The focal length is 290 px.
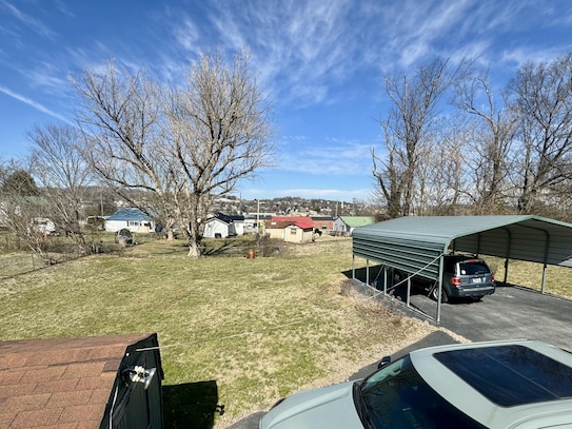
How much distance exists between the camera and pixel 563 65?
1829cm

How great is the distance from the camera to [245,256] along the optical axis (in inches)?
883

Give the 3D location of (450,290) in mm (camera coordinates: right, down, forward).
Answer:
(5126, 2368, 8998)

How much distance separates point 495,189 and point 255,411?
2205 centimetres

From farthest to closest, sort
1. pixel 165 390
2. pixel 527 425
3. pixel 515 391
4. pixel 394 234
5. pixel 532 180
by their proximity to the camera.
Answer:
pixel 532 180 > pixel 394 234 > pixel 165 390 > pixel 515 391 > pixel 527 425

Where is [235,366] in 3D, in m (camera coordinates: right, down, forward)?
(-1.06, 3.15, 5.90)

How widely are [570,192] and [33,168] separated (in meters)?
36.5

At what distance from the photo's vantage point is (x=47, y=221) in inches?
792

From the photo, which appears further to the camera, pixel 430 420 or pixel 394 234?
pixel 394 234

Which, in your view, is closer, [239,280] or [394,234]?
[394,234]

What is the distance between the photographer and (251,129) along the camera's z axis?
1910 cm

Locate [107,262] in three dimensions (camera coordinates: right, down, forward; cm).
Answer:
(-1087, 295, 1719)

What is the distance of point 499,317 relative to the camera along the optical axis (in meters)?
8.23

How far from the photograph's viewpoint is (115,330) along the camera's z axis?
7987 mm

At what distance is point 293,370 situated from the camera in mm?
5668

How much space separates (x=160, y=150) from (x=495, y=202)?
22.7 m

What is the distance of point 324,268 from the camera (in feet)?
51.8

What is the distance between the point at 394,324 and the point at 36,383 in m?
7.55

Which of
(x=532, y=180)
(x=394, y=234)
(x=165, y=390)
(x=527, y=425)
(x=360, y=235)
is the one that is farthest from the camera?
(x=532, y=180)

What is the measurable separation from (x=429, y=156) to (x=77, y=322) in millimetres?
23996

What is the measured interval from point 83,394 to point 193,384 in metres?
3.75

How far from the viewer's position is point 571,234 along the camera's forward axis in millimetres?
9303

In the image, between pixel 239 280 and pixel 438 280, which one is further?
pixel 239 280
